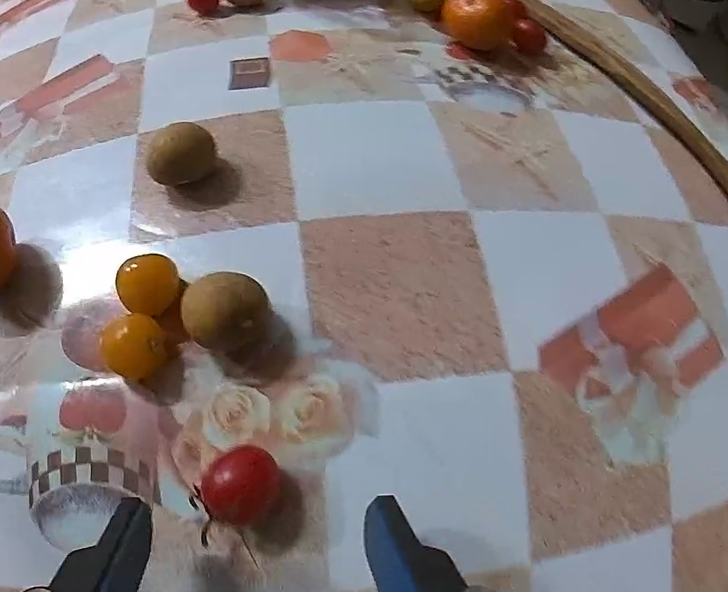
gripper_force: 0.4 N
Is the point at 251,566 farther from the camera than the point at 548,243, or is it the other way around?
The point at 548,243
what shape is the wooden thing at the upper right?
Long and thin, like a stick
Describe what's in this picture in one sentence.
A gripper's two dark fingertips reach over a checked, printed tablecloth scattered with small red, yellow-orange and brown round fruits, with a wooden stick at the upper right.
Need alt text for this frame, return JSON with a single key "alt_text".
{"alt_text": "Gripper view of small round fruits scattered on a patterned check tablecloth"}
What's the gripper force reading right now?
The gripper force reads 0.4 N.
